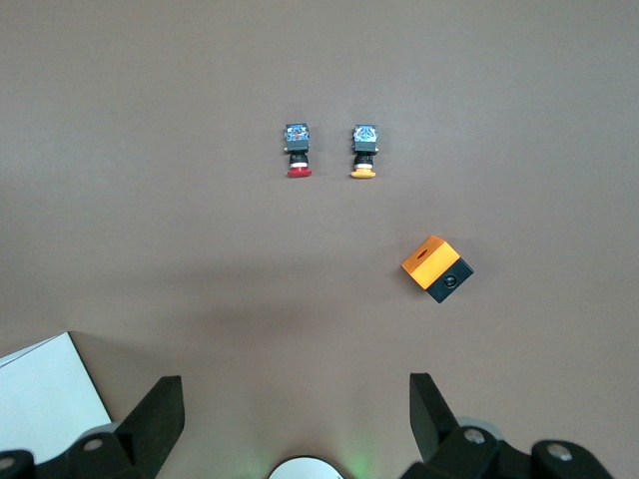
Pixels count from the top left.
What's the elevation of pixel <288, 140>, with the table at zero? 1.1 inches
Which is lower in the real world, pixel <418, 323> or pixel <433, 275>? pixel <418, 323>
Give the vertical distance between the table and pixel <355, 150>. 0.8 inches
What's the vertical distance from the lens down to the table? 24.9 inches
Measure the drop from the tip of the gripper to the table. 18.9 inches
